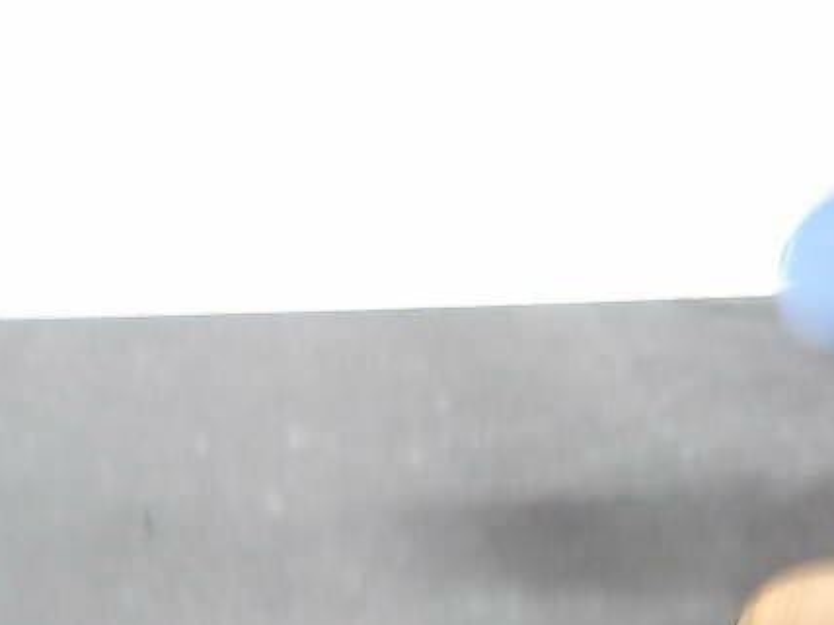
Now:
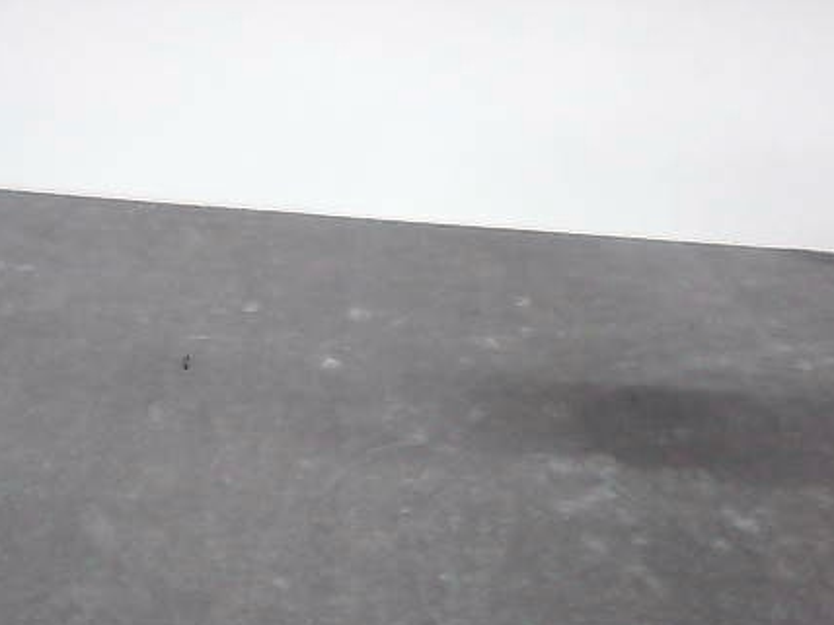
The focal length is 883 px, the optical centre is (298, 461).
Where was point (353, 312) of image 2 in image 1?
[292, 438]
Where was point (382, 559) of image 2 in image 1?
out of view
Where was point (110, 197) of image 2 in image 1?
[59, 317]
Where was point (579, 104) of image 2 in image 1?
[481, 199]
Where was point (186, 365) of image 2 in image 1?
[148, 524]
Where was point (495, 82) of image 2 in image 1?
[402, 188]
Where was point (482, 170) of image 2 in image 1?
[399, 262]
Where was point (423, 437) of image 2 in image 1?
[358, 584]
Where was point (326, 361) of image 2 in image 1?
[271, 502]
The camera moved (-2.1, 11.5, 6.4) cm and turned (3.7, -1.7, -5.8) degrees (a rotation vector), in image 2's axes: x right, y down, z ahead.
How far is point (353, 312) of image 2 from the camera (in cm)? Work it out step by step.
In image 1: (292, 438)
Lens distortion: small
With the camera's turn undone = (292, 438) rotated by (-3.7, 1.7, 5.8) degrees = (318, 496)
Disparity in y = 496 − 312 = 184 px
Pixels from centre = 496 − 461 = 35 px
Depth = (focal length × move down − pixels from centre × move ahead) ÷ disparity = (883 × 11.5 − 35 × 6.4) ÷ 184 = (10154.5 − 224) ÷ 184 = 9930.5 ÷ 184 = 54.0 cm
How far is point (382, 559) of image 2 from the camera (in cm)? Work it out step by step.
In image 1: out of view, so can't triangulate
Depth by eye ≈ 33.8 cm
